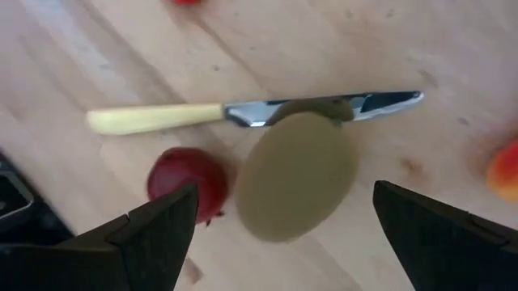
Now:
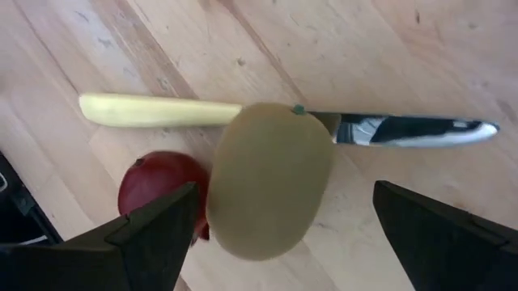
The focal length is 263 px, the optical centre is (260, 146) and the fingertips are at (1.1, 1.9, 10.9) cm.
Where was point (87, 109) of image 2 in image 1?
[96, 123]
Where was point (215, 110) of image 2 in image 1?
[201, 109]
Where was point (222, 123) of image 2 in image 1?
[209, 120]
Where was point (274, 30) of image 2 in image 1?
[239, 38]
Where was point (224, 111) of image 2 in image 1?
[209, 110]
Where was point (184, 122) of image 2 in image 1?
[178, 123]
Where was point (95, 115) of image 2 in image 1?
[102, 127]
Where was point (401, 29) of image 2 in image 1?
[338, 24]
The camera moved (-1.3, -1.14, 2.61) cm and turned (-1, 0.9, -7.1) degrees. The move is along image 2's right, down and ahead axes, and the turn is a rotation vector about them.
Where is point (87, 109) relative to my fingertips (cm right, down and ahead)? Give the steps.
Same point in image 1: (96, 123)
Lens distortion: small
With the camera's turn undone = (96, 123) rotated by (1, -0.9, 7.1) degrees = (94, 98)
Disparity in y = 98 − 109 = -11 px
Pixels from centre = 98 − 146 = -48 px
Depth = (focal length × move down − pixels from centre × move ahead) ÷ disparity = (263 × (-1.14) − (-48) × 2.61) ÷ (-11) = (-299.82 − (-125.28)) ÷ (-11) = -174.54 ÷ (-11) = 15.9 cm
Right of the camera ≈ -10.6 cm
Down from the camera ≈ -2.3 cm
From the fingertips = (right, down, depth) − fingertips = (-10.6, -2.3, 15.9) − (1.1, 1.9, 10.9) = (-11.7, -4.2, 5.0) cm
Between the fingers? no
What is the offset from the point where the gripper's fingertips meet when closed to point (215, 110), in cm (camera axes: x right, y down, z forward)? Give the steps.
Same point in image 1: (201, 109)
Lens distortion: small, but the parallax is too slight for a reliable depth
Estimated depth ≈ 13.6 cm
Right of the camera = (x − centre x) × depth ÷ focal length = (215 − 260) × 13.6 ÷ 263 = -2.3 cm
Down from the camera = (y − centre y) × depth ÷ focal length = (110 − 146) × 13.6 ÷ 263 = -1.9 cm
From the fingertips = (right, down, depth) − fingertips = (-2.3, -1.9, 13.6) − (1.1, 1.9, 10.9) = (-3.4, -3.8, 2.7) cm
Between the fingers? no
